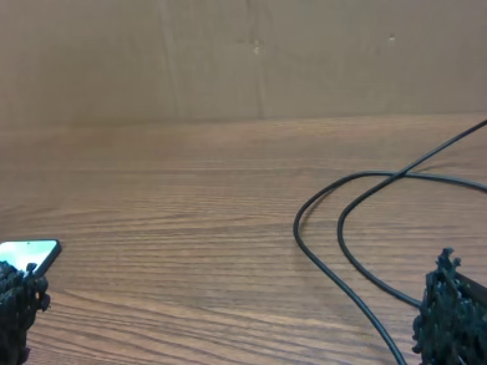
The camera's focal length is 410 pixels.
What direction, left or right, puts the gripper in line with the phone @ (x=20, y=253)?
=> left
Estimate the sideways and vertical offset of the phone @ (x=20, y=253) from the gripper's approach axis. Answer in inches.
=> 8.7 inches to the left; 8.3 inches down
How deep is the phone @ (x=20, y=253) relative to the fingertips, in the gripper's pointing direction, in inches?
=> about 10.1 inches
